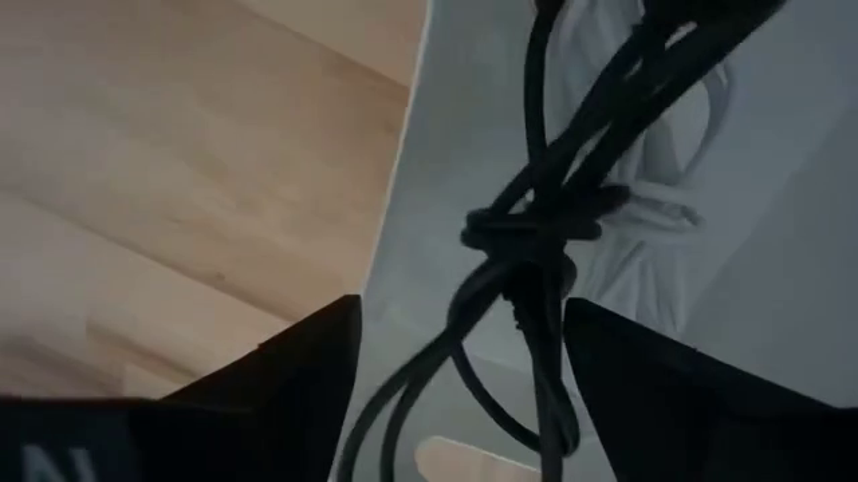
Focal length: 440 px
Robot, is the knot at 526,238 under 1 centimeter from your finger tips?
No.
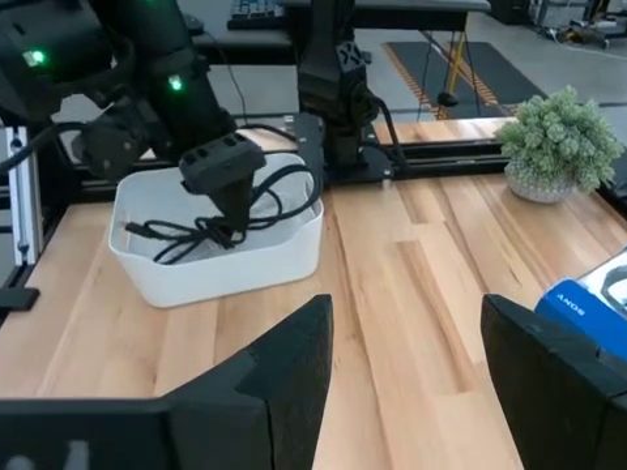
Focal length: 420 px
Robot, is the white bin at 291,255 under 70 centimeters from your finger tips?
Yes.
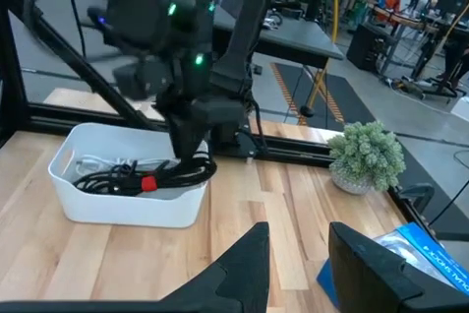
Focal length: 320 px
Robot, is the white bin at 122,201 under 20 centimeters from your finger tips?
No.
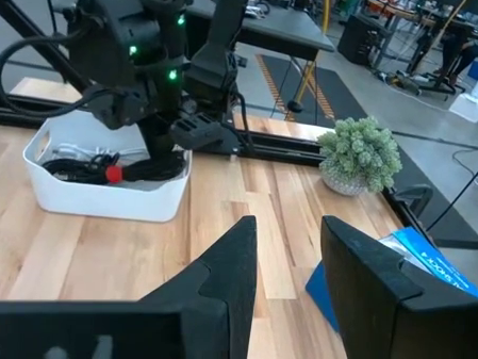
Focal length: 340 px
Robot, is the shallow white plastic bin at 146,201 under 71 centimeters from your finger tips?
Yes.
